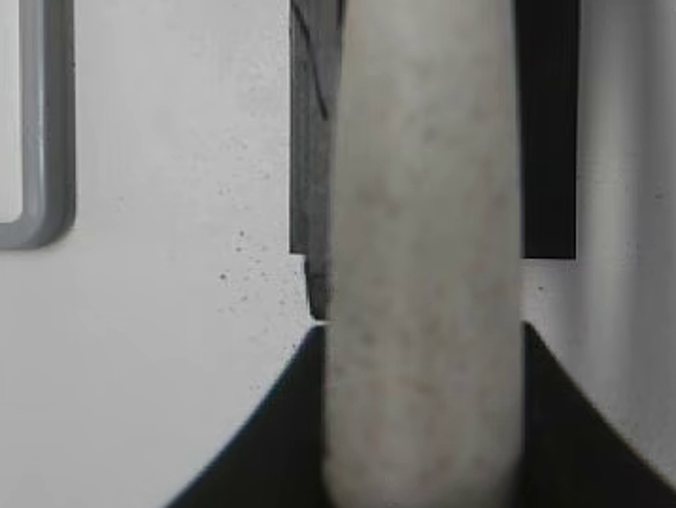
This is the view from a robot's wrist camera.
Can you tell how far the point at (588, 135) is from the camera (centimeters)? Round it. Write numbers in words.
twenty-four centimetres
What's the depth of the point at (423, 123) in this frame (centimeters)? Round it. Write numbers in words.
eight centimetres
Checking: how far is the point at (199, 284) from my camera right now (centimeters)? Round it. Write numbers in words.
twenty-seven centimetres
